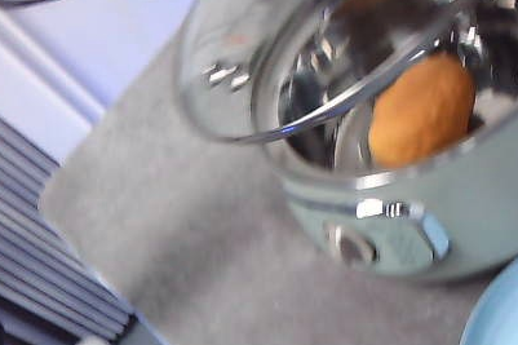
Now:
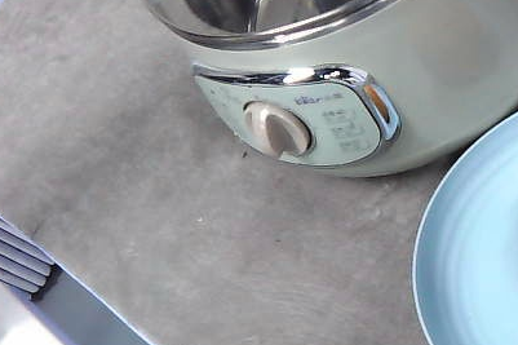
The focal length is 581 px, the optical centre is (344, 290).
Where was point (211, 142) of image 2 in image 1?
[290, 237]
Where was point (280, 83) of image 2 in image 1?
[355, 214]
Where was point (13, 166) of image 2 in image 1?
[121, 242]
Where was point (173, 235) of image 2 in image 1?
[252, 316]
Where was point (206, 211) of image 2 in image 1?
[281, 297]
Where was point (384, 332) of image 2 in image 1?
out of view
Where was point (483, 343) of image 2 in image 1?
out of view
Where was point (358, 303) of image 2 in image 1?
out of view
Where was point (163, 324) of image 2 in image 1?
out of view
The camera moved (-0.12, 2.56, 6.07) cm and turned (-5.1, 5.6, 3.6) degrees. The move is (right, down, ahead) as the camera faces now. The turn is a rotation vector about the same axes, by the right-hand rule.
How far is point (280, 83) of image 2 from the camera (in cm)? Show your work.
Match in image 1: (355, 214)
Lens distortion: small
With the camera's turn undone = (355, 214) rotated by (5.1, -5.6, -3.6) degrees = (291, 162)
Parallax in y = 162 - 83 = 79 px
Pixels from centre = 162 - 290 = -128 px
Depth = (focal length * move down - pixels from centre * move ahead) / parallax = (581 * 2.56 - (-128) * 6.07) / 79 = (1487.36 - (-776.96)) / 79 = 2264.32 / 79 = 28.7 cm
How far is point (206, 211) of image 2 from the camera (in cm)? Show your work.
Match in image 1: (281, 297)
Lens distortion: small
With the camera's turn undone = (281, 297) rotated by (5.1, -5.6, -3.6) degrees = (221, 251)
Parallax in y = 251 - 211 = 40 px
Pixels from centre = 251 - 290 = -39 px
Depth = (focal length * move down - pixels from centre * move ahead) / parallax = (581 * 2.56 - (-39) * 6.07) / 40 = (1487.36 - (-236.73)) / 40 = 1724.09 / 40 = 43.1 cm
